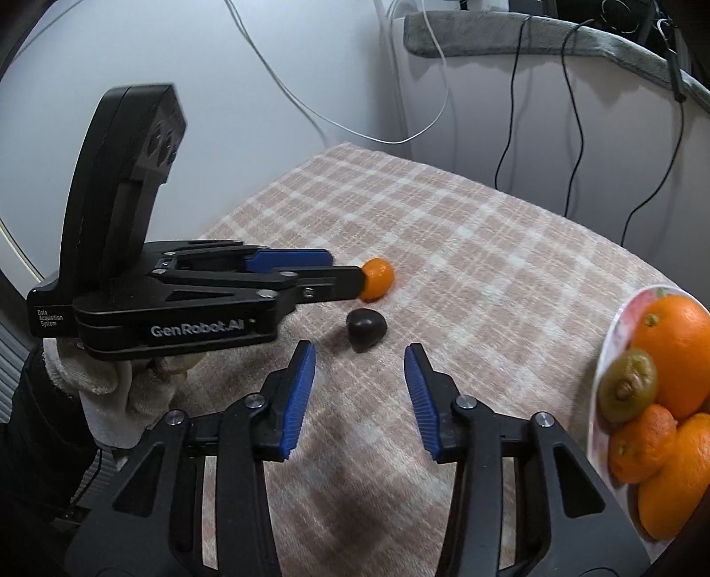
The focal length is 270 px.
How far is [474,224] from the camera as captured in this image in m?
0.21

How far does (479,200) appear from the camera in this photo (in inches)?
8.94

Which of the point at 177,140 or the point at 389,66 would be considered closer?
the point at 177,140

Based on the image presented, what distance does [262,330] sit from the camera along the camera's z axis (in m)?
0.10

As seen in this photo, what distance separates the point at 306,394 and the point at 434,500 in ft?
0.28

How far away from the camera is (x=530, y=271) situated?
0.17 meters

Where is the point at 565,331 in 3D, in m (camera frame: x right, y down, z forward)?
(0.133, 0.033, 0.135)

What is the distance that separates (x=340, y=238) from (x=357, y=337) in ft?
0.35

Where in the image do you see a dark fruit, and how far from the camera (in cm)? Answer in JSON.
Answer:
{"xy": [366, 329], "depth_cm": 15.9}

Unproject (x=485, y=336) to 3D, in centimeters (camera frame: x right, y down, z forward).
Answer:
(7.8, 3.4, 15.2)

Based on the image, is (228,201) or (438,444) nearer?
(438,444)

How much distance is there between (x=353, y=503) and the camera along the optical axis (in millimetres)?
104

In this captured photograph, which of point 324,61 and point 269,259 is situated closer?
point 269,259

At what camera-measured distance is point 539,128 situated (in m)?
0.28

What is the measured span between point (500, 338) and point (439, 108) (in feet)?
1.36

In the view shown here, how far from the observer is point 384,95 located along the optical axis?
40.9 centimetres

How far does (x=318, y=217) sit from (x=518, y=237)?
0.18 metres

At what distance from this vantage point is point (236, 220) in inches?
11.98
